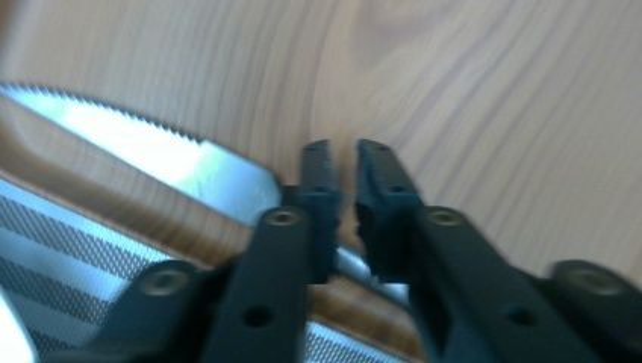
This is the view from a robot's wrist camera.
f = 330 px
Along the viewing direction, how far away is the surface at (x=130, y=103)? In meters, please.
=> About 0.116 meters
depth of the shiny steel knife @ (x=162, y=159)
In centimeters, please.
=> About 11.8 centimeters
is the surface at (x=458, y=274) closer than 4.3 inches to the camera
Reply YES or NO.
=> YES
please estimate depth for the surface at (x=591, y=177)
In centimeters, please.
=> About 12.3 centimeters
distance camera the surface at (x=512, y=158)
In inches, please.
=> About 4.8 inches
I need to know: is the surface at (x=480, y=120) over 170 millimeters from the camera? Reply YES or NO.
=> NO
